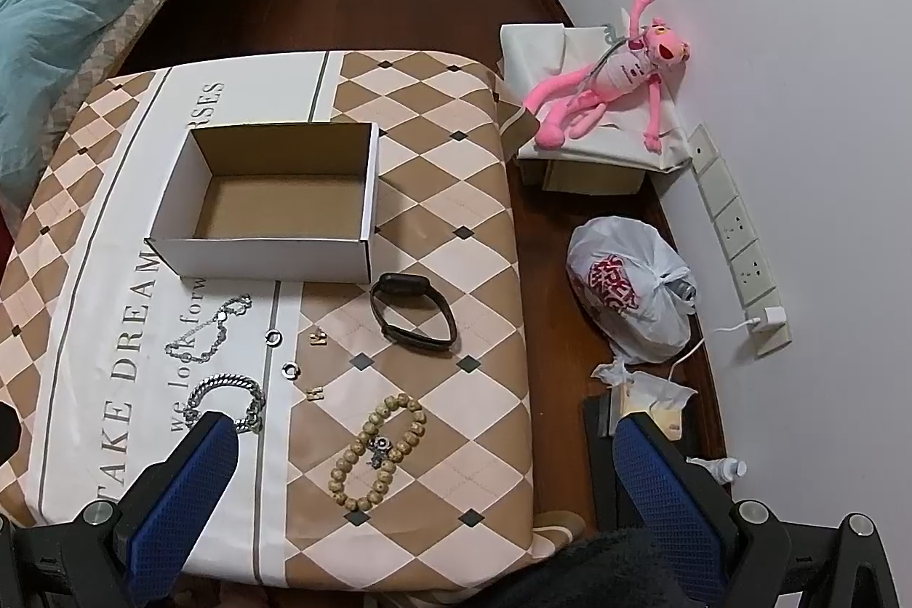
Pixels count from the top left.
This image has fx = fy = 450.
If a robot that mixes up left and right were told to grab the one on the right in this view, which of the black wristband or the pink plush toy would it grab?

the black wristband

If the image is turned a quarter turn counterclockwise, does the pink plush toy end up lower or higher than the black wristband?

higher

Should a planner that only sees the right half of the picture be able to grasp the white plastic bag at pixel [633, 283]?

yes

